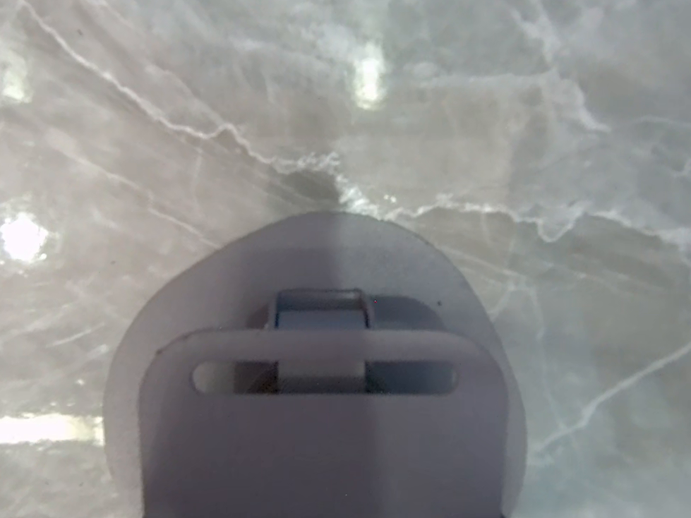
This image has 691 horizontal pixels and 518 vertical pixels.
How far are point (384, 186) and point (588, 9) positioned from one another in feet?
0.168

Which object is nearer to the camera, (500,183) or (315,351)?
(315,351)

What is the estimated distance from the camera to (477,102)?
9.6cm

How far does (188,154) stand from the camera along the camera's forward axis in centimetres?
9.2

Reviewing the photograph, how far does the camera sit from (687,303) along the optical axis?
0.104 meters

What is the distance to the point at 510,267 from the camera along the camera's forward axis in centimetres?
10.0

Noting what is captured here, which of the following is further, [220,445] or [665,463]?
[665,463]

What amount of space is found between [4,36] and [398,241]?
0.084 m

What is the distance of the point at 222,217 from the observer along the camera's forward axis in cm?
9.4

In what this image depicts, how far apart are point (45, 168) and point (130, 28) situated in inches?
1.19

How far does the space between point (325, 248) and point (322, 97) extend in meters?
0.028

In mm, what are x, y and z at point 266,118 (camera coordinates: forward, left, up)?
(93, 16, 26)

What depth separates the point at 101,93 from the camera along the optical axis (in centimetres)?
9.0

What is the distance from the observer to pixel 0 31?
8.7 cm

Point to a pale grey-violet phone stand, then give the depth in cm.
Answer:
[322,469], 7.8 cm

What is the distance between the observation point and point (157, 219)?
93mm

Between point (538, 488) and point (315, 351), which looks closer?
point (315, 351)

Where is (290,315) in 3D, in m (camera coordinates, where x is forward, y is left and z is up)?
(0.083, 0.010, -0.009)
